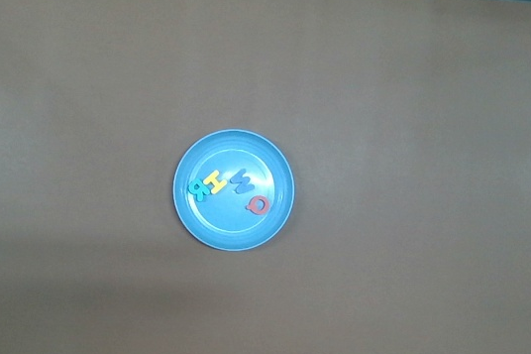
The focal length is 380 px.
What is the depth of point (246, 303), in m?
0.662
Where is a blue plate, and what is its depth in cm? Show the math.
Location: (235, 187)
Edges: (173, 190), (293, 190)
Apparent size = 293 - 173 = 120 px
Actual size ≈ 19.6 cm
Depth = focal length × actual size / apparent size = 380 × 19.6 / 120 = 62.1 cm
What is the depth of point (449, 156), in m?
0.651
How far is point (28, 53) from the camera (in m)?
0.623
